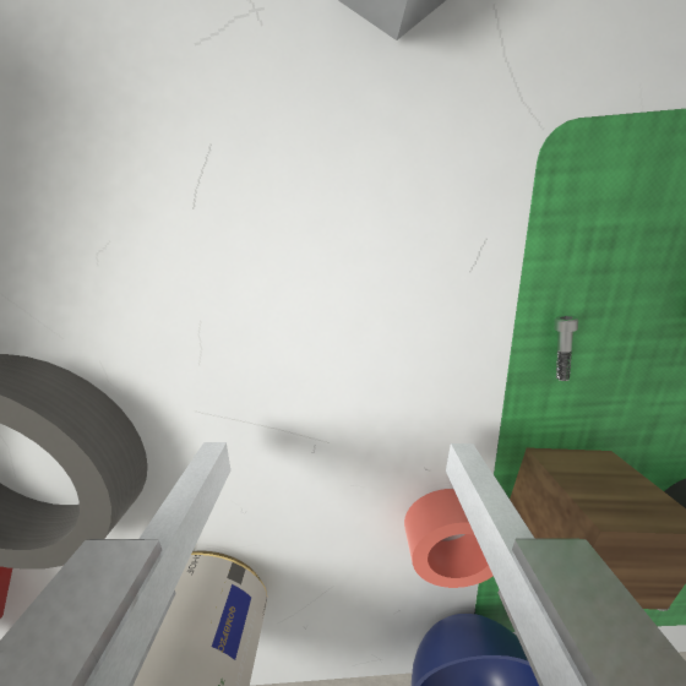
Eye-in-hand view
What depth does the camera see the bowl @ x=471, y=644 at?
15.5 cm
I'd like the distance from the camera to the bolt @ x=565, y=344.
11.4 cm
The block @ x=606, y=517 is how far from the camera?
10.4 cm
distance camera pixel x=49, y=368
12.3 cm
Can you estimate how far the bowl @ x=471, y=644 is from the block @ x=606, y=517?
11.7 cm
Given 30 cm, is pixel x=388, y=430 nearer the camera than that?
yes
